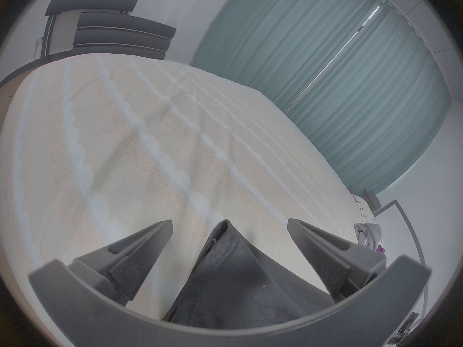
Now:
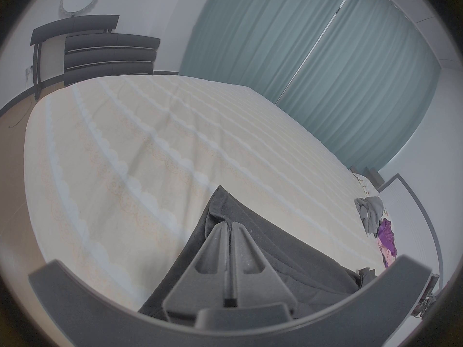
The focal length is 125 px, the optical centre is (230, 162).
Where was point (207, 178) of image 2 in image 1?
[208, 204]
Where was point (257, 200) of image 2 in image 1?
[269, 234]
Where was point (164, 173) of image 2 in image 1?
[145, 191]
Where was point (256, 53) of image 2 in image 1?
[271, 58]
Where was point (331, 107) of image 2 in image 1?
[339, 124]
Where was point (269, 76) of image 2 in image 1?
[282, 83]
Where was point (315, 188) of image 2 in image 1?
[324, 214]
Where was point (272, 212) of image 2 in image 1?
[283, 249]
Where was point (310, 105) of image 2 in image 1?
[319, 119]
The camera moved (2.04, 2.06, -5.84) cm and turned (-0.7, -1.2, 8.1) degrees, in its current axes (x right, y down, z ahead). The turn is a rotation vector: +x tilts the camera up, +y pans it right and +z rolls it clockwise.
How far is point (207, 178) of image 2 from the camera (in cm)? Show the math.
Same point in image 1: (208, 204)
Lens distortion: small
Corrected for the turn = (208, 204) rotated by (0.7, 1.2, -8.1) degrees = (217, 205)
Shift in y = 205 − 178 = 27 px
Pixels from centre = 205 − 162 = 43 px
Depth = (focal length × move down − pixels from centre × move ahead) ÷ shift = (125 × 2.06 − 43 × (-5.84)) ÷ 27 = (257.5 − (-251.12)) ÷ 27 = 508.62 ÷ 27 = 18.8 cm
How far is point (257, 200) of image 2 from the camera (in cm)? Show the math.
Same point in image 1: (269, 234)
Lens distortion: too large to triangulate
Depth by eye ≈ 20.7 cm
